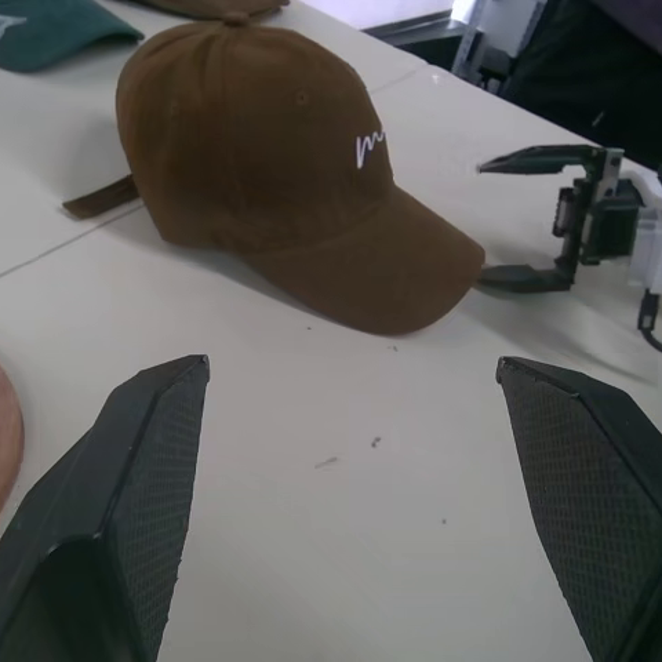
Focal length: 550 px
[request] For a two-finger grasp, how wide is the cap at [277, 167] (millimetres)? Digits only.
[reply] 135
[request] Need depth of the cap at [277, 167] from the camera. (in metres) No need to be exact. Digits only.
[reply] 0.32
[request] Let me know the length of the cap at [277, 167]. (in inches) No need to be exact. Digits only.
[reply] 10
